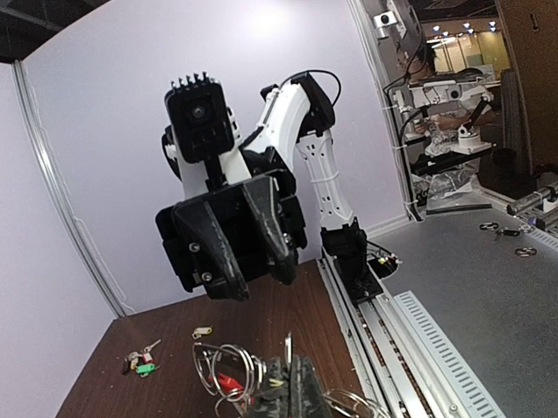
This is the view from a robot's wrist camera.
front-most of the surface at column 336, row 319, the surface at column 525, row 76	surface at column 336, row 319
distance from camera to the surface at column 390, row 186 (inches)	32.1
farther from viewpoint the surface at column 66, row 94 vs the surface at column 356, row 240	surface at column 66, row 94
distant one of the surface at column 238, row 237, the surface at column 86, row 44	surface at column 86, row 44
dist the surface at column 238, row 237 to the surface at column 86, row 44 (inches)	34.1
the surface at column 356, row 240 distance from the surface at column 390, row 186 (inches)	12.7
